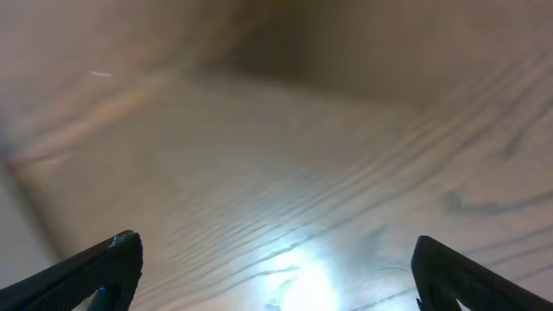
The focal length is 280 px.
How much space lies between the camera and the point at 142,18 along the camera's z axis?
21.8 cm

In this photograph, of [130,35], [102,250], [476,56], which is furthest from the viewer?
[130,35]

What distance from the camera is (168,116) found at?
22.3 centimetres

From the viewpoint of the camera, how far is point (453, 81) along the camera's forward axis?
0.200 metres

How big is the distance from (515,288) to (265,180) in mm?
170

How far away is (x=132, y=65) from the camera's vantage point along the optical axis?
0.222 m

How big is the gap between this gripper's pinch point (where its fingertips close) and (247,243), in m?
0.138

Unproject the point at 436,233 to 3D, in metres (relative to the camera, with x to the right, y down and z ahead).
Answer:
(0.123, 0.060, 0.211)

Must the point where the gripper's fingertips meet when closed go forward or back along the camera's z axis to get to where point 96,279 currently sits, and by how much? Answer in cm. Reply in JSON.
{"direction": "back", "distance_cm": 2.1}

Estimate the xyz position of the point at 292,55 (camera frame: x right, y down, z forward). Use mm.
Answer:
(14, -73, 209)

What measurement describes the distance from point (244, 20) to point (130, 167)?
0.490 ft

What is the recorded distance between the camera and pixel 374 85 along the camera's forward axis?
20.5 centimetres

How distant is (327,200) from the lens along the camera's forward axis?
0.217m

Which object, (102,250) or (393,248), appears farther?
(393,248)

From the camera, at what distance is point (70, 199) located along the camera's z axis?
23.9 centimetres

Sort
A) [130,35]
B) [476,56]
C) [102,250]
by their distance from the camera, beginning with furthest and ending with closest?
[130,35] > [476,56] > [102,250]

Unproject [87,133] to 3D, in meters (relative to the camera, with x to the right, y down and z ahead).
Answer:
(-0.155, -0.017, 0.232)

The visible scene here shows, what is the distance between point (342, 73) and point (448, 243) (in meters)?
0.151

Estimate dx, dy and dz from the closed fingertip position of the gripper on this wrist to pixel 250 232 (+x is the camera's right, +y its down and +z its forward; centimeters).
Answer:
(-1.9, 2.8, 13.1)

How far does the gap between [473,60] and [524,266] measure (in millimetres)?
157

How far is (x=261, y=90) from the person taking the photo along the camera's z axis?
21.4 cm

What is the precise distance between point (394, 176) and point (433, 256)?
0.134 meters

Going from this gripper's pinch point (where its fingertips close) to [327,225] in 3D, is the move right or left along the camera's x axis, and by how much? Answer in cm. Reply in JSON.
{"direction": "right", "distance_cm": 4.2}

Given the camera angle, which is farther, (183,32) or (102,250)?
(183,32)

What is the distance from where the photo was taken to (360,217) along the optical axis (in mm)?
216

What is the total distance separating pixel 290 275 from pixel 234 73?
0.165 meters
